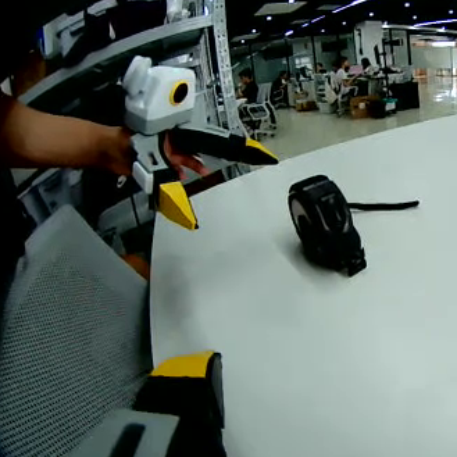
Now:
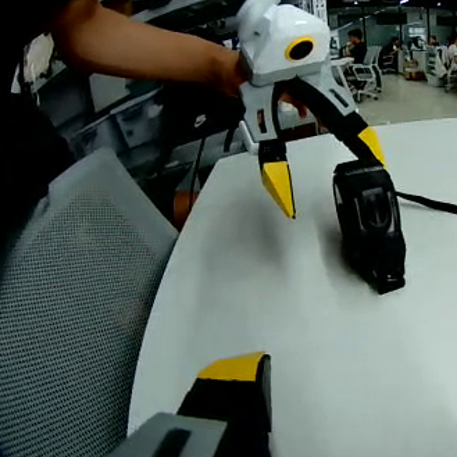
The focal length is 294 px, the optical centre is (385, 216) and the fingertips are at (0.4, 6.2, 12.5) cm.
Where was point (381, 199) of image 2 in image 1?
[337, 201]
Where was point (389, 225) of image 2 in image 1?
[345, 222]
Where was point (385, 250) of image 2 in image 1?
[344, 243]
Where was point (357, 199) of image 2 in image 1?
[318, 205]
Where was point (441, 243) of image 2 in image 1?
[380, 234]
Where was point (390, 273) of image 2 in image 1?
[354, 258]
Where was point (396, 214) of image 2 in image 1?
[348, 213]
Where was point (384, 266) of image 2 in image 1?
[346, 253]
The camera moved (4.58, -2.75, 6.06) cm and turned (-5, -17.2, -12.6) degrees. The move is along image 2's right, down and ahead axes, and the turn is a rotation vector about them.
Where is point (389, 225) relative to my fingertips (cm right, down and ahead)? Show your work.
Same point in image 1: (345, 222)
Lens distortion: small
With the camera's turn undone = (345, 222) rotated by (5, 17.2, 12.6) degrees = (436, 197)
Parallax in x = 436 − 389 = 47 px
Pixels from centre = 436 − 385 = 51 px
Depth = (focal length × move right − pixels from centre × move ahead) / parallax = (294 × 4.58 − 51 × 6.06) / 47 = (1346.52 − 309.06) / 47 = 1037.46 / 47 = 22.1 cm
Right of the camera = (x − centre x) × depth / focal length = (389 − 385) × 22.1 / 294 = 0.3 cm
Down from the camera = (y − centre y) × depth / focal length = (225 − 216) × 22.1 / 294 = 0.7 cm
From the fingertips = (right, down, depth) − fingertips = (0.3, 0.7, 22.1) − (0.4, 6.2, 12.5) = (-0.1, -5.5, 9.6) cm
Between the fingers? no
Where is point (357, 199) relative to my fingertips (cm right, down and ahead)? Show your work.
Same point in image 1: (318, 205)
Lens distortion: small
With the camera's turn undone = (318, 205) rotated by (5, 17.2, 12.6) degrees = (413, 175)
Parallax in x = 413 − 357 = 56 px
Pixels from centre = 413 − 385 = 28 px
Depth = (focal length × move right − pixels from centre × move ahead) / parallax = (294 × 4.58 − 28 × 6.06) / 56 = (1346.52 − 169.68) / 56 = 1176.84 / 56 = 21.0 cm
Right of the camera = (x − centre x) × depth / focal length = (357 − 385) × 21.0 / 294 = -2.0 cm
Down from the camera = (y − centre y) × depth / focal length = (199 − 216) × 21.0 / 294 = -1.2 cm
From the fingertips = (right, down, depth) − fingertips = (-2.0, -1.2, 21.0) − (0.4, 6.2, 12.5) = (-2.4, -7.4, 8.5) cm
Between the fingers? no
